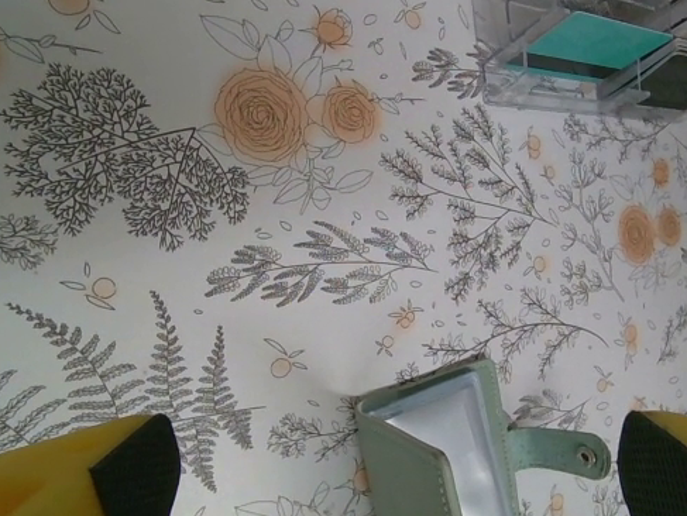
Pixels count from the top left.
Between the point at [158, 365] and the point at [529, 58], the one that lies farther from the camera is the point at [529, 58].
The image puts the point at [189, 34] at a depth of 0.216 meters.
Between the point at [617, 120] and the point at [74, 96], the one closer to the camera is the point at [74, 96].
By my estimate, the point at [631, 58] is 0.299 meters from the camera.
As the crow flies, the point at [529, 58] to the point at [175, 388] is 0.237 meters.
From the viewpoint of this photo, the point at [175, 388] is 0.208 meters away.
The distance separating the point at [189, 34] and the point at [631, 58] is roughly 0.242 meters.
